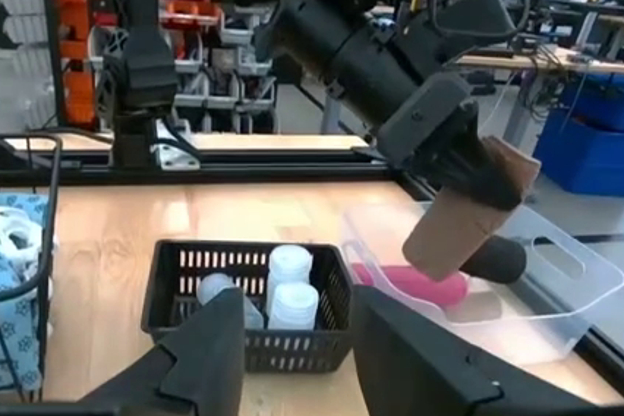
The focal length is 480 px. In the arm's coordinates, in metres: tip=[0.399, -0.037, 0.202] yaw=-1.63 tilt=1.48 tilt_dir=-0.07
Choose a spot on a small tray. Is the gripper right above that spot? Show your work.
Small tray: at (255, 344)
Going straight down, the gripper lands: below the picture
Error right in the picture ≈ 0.002 m
Error up in the picture ≈ 0.163 m
Picture right, in the arm's axes = (cos(yaw), sin(yaw)) = (cos(-1.63), sin(-1.63)) = (-0.059, -0.998)
Picture up, in the arm's axes = (-sin(yaw), cos(yaw)) = (0.998, -0.059)
Move = error right × picture right + error up × picture up = 0.002 × (-0.059, -0.998) + 0.163 × (0.998, -0.059) = (0.163, -0.012) m
Target = tip + move = (0.399, -0.037) + (0.163, -0.012) = (0.562, -0.049) m
Distance to move = √(0.163² + (-0.012)²) = 0.163 m
Lined up (within 0.02 m)? 0.163 ≥ 0.02, so no
